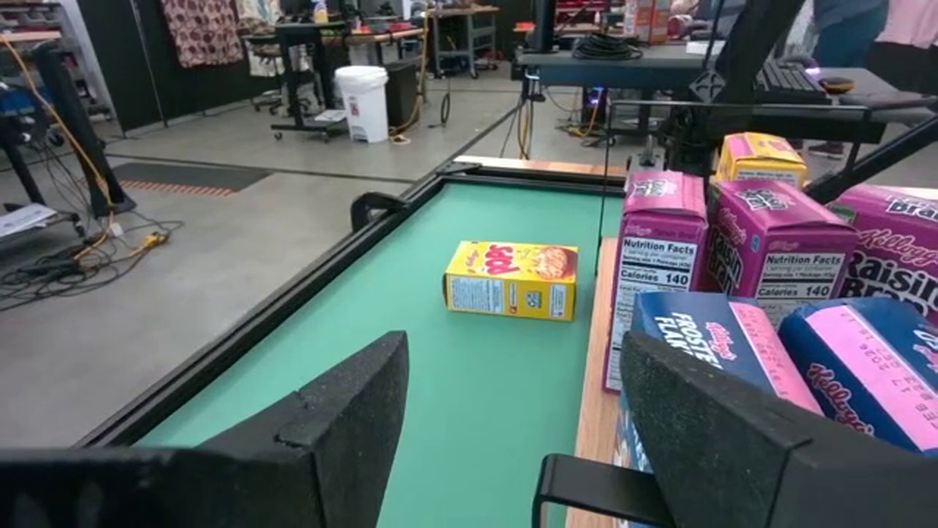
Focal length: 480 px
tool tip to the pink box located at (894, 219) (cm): 25.1
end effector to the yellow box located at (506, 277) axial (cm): 30.6
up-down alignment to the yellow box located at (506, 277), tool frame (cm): 10.0 down
